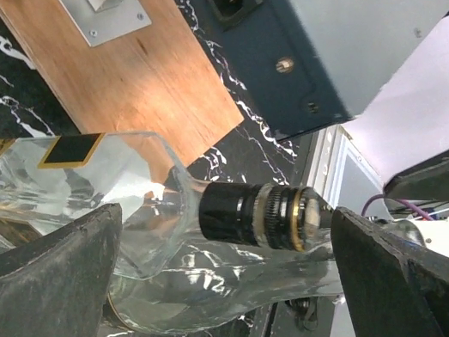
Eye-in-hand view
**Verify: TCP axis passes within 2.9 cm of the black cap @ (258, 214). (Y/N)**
Y

